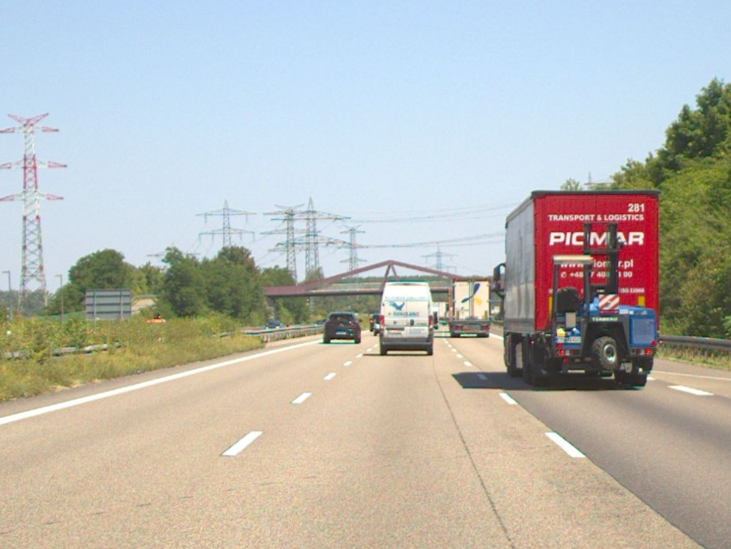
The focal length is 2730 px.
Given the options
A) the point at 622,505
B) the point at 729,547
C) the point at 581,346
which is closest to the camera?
the point at 729,547

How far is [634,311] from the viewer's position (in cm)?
5322

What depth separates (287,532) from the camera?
18957 mm

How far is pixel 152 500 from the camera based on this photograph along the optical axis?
21963mm

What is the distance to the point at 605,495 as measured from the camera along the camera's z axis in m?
22.8

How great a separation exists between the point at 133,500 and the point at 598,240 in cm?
3338

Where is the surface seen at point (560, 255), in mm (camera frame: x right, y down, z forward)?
(3872, -372, 54167)

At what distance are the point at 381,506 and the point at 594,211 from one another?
33920 mm

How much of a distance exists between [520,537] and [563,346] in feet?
119

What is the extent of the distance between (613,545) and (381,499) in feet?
15.1

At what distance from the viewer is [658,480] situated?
24.7 metres

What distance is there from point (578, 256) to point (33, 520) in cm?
3561

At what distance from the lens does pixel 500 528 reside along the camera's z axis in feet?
62.8

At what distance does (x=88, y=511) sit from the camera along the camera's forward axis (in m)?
21.0

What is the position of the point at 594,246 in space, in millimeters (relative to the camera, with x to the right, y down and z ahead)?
(4586, -560, 54562)

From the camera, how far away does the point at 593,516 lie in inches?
794

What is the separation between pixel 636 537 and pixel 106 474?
27.3 ft

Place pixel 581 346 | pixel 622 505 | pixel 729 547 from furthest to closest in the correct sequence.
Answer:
1. pixel 581 346
2. pixel 622 505
3. pixel 729 547

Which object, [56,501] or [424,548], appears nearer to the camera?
[424,548]

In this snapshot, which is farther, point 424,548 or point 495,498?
point 495,498

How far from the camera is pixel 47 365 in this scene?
5491 centimetres

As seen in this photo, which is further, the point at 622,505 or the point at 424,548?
the point at 622,505

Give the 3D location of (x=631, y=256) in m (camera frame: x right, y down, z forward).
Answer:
(5.32, -0.36, 54.54)
